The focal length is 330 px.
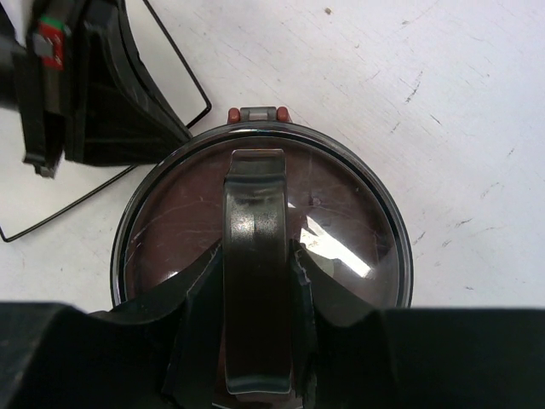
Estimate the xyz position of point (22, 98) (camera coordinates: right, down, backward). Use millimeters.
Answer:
(-118, -53, -156)

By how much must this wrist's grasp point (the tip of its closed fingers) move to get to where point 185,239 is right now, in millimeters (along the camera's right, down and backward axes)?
(-36, -2, -13)

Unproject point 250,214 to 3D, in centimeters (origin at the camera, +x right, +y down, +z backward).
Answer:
(-0.8, 0.2, -12.2)

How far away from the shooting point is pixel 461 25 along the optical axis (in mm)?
312

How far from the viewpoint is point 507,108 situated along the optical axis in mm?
308

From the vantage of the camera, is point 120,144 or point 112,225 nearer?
point 120,144

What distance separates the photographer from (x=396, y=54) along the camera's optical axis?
0.311 metres

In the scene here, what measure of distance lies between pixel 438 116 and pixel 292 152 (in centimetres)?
21.6

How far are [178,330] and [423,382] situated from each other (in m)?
0.055

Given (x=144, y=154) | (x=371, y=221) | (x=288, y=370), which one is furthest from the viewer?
(x=144, y=154)

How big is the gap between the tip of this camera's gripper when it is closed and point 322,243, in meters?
0.032

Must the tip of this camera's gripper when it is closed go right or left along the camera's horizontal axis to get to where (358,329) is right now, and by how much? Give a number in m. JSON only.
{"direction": "right", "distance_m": 0.017}

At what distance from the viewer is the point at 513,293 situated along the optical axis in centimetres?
30.1

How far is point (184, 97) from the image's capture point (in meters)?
0.310

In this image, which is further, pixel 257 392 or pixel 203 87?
pixel 203 87

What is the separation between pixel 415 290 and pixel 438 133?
146 millimetres

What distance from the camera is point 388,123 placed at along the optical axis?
30.9cm

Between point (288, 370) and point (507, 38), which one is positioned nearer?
point (288, 370)

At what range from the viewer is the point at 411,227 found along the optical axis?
0.998 feet

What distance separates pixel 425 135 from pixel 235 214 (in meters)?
0.252

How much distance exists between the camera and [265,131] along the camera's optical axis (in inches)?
6.20

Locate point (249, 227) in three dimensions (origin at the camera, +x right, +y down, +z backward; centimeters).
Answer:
(-0.9, 0.6, -12.2)

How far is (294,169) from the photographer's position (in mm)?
159

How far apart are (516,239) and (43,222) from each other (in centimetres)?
43.3

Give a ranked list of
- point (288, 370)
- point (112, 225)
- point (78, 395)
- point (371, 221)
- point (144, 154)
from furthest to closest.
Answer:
point (112, 225)
point (144, 154)
point (371, 221)
point (288, 370)
point (78, 395)

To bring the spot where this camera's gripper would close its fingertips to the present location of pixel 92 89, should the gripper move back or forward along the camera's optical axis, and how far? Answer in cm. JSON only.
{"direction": "forward", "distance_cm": 2.2}

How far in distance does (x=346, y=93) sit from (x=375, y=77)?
3.2cm
